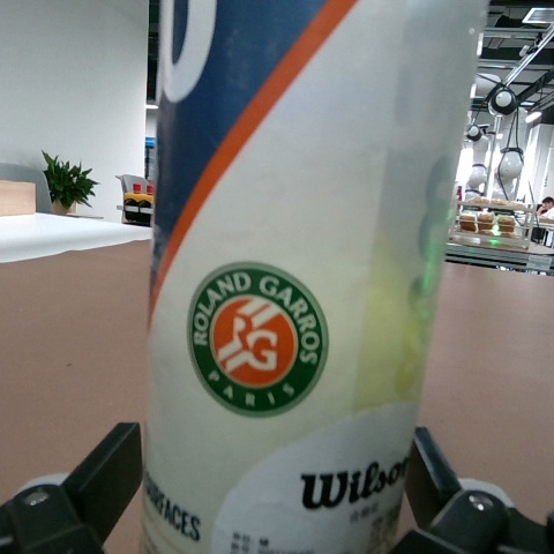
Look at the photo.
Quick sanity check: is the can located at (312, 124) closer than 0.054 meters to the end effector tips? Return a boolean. False
